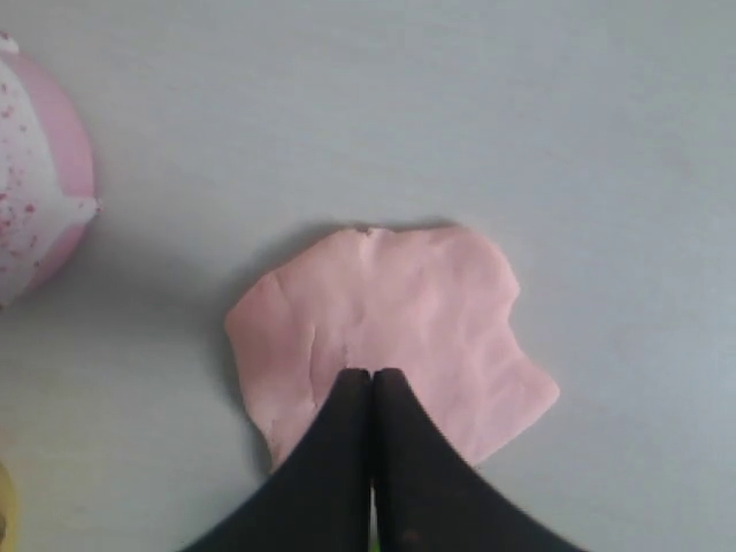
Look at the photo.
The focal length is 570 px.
How far is the pink-and-white cake chunk located at (x=35, y=173) beyond where the jaws currently end, along the gripper axis? -> 1.4cm
With a tolerance of 5cm, is the gripper pointed at the pink-and-white cake chunk located at (x=35, y=173)? Write 1 for yes and 0 for no. -> 0
